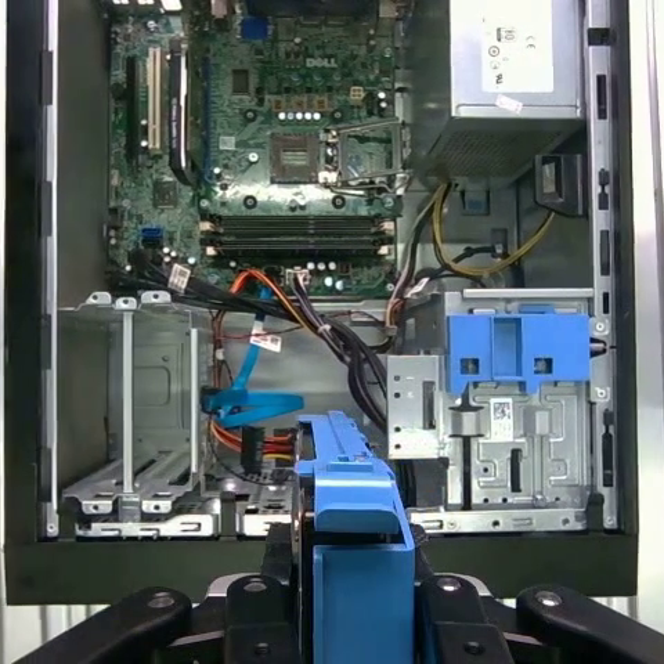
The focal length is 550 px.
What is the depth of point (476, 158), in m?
0.396
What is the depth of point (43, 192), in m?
0.312
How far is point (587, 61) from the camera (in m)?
0.322
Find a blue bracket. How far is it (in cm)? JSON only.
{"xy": [536, 346], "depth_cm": 31.2}
